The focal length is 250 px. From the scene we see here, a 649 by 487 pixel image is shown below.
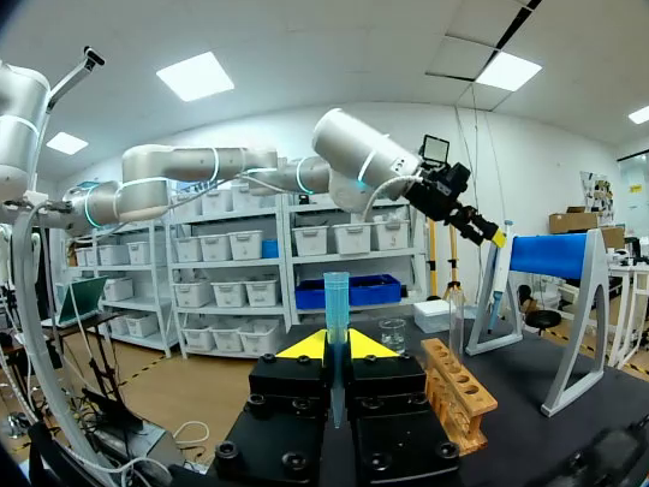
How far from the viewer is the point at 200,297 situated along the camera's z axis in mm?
2125

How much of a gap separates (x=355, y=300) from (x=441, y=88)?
2.369 metres

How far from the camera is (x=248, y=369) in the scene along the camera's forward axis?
77.17 inches

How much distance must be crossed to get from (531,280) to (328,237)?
242.9 centimetres

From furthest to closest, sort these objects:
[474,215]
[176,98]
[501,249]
[176,98] → [501,249] → [474,215]

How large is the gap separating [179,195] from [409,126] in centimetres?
251.9

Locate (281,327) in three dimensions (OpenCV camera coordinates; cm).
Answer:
(-41.5, 80.5, 232.1)

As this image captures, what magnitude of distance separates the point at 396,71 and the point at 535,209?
95.31 inches

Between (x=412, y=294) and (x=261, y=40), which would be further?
(x=412, y=294)

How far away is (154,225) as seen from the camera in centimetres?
216.4

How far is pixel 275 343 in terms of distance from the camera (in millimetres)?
2144

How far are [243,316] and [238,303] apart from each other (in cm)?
41.2

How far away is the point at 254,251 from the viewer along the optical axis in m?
2.055

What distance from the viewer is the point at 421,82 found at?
2.104 meters

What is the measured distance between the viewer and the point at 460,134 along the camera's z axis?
2486 mm

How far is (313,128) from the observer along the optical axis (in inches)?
101.99

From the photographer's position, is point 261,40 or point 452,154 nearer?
point 261,40

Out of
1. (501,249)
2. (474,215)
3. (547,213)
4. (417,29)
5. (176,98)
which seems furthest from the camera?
(547,213)

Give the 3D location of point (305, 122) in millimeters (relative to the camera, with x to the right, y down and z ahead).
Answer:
(-221, -1350, 2599)

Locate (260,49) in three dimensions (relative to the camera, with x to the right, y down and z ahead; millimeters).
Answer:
(-554, -1574, 1581)

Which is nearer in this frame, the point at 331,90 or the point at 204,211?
the point at 204,211

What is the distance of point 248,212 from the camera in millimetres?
2107

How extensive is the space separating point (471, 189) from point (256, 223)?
2.372 metres
